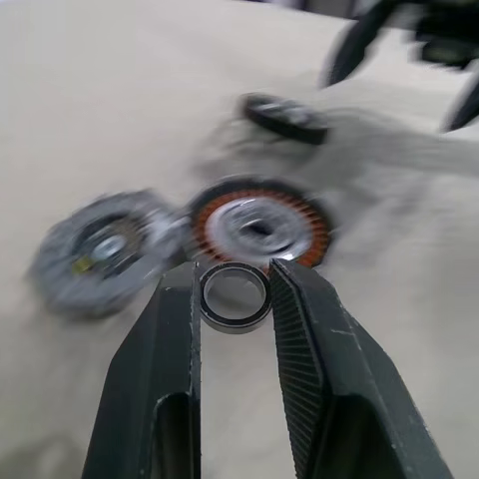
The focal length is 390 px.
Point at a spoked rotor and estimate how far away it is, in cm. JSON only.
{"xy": [283, 116], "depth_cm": 32.0}
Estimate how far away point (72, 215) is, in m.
0.253
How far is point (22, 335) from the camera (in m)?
0.203
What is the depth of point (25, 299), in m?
0.217
